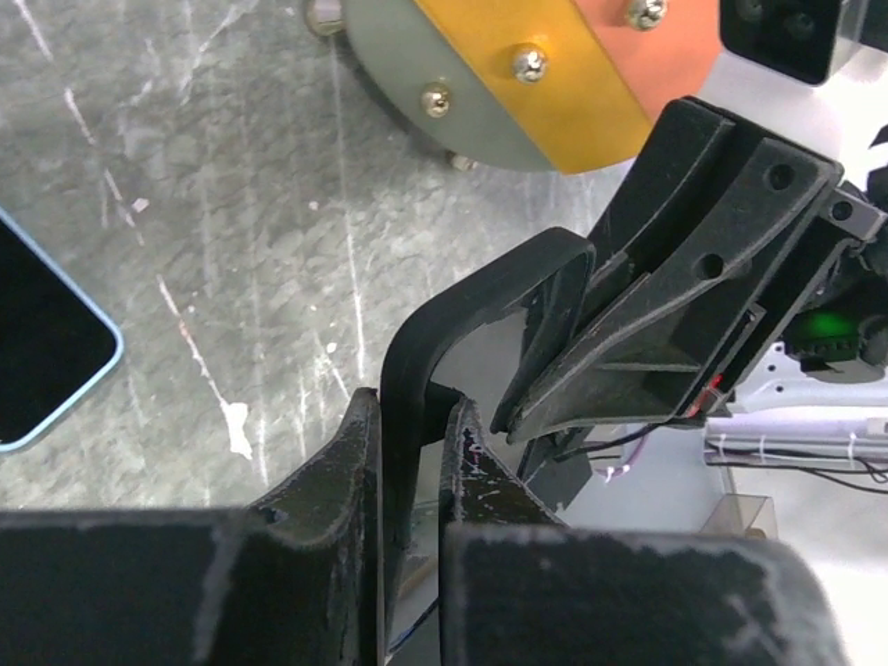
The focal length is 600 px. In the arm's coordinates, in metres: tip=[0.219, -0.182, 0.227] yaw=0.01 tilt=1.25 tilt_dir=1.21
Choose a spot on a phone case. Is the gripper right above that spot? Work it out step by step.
Phone case: at (40, 429)
Going straight down, the gripper lands at: (113, 427)
Error right in the image ~ -0.034 m
Error up in the image ~ -0.003 m
Image right, in the arm's axes = (cos(yaw), sin(yaw)) = (cos(0.01), sin(0.01)) = (1.000, 0.010)
Image up, in the arm's axes = (-sin(yaw), cos(yaw)) = (-0.010, 1.000)
Move = error right * image right + error up * image up = -0.034 * (1.000, 0.010) + (-0.003) * (-0.010, 1.000) = (-0.034, -0.003) m
Goal = tip + move = (0.219, -0.182) + (-0.034, -0.003) = (0.185, -0.185) m
Length of the move = sqrt((-0.034)**2 + (-0.003)**2) = 0.034 m
Lined up (within 0.02 m)? 0.034 >= 0.02, so no
